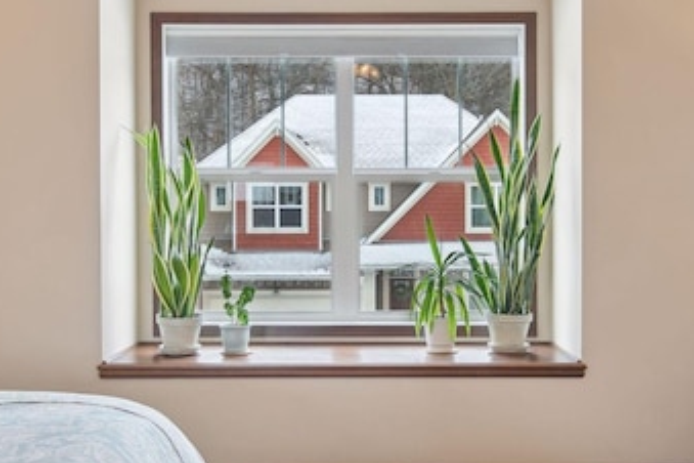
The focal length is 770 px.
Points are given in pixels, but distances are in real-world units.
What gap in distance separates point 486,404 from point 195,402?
1.21m

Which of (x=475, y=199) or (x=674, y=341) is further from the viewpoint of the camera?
(x=475, y=199)

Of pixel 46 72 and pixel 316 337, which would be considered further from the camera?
pixel 316 337

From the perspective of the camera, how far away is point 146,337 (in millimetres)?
3647

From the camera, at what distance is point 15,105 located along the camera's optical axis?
313cm

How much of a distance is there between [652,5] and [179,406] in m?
2.56

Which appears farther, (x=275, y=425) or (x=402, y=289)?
(x=402, y=289)

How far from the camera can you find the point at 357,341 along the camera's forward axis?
369cm

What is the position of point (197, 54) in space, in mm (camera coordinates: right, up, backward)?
(-715, 846, -3701)

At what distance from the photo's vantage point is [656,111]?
318cm

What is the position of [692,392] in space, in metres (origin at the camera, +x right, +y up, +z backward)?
(1.44, -0.67, -3.20)

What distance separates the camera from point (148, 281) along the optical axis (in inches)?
144

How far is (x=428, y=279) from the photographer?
3.41 m

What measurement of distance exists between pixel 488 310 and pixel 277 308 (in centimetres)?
103

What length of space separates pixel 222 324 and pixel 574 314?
1.58m

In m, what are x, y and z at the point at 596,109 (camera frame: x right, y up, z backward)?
(1.03, 0.50, -3.19)

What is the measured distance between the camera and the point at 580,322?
3215mm

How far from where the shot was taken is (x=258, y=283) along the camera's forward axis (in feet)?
12.4

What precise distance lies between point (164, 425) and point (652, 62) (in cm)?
242

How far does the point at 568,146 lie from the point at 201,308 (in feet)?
6.16

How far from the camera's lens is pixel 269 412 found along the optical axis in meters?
3.22
